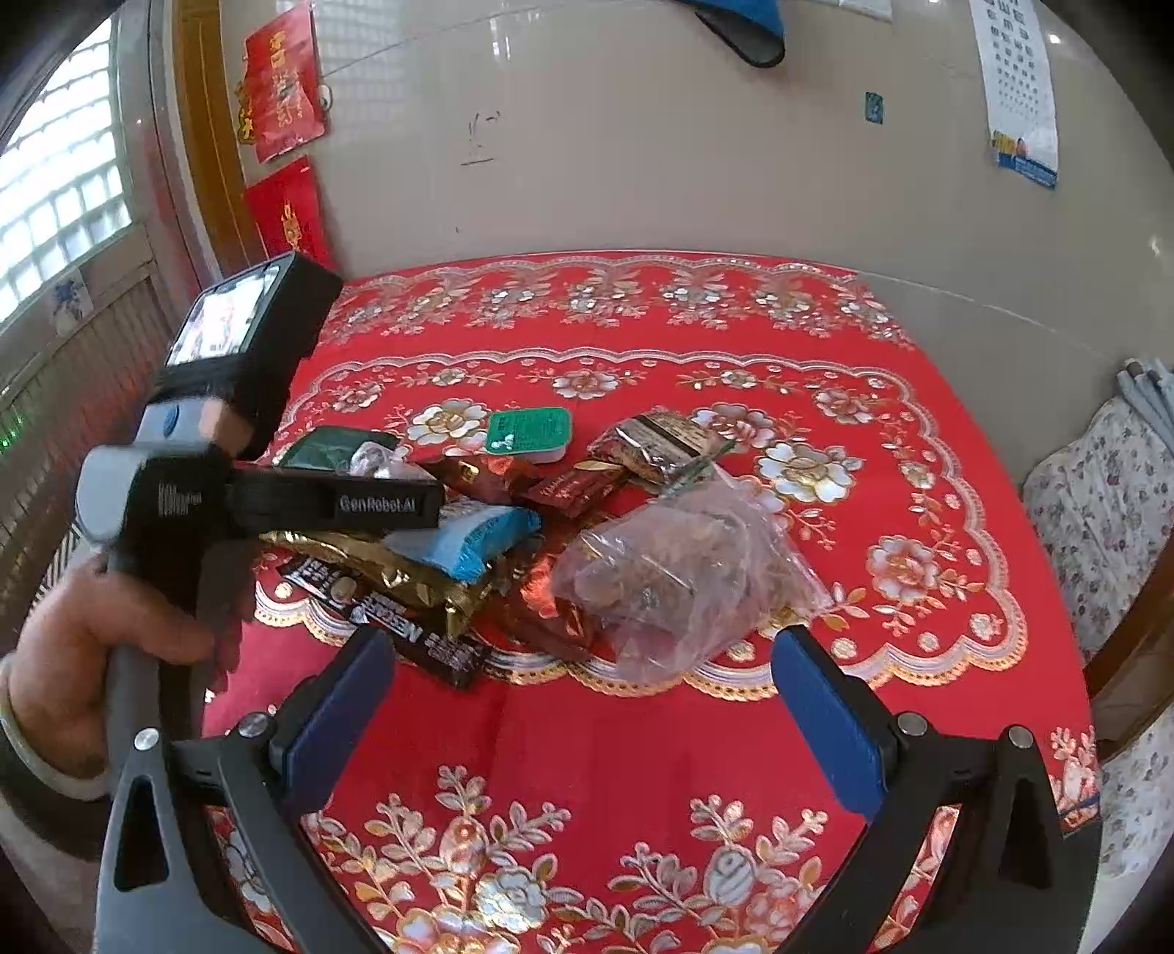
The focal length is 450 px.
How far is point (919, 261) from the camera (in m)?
0.48
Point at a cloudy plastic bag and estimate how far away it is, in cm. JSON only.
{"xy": [679, 577], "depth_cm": 16.9}
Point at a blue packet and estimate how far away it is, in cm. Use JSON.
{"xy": [475, 531], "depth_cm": 18.4}
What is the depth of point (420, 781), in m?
0.15
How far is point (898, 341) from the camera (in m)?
0.37
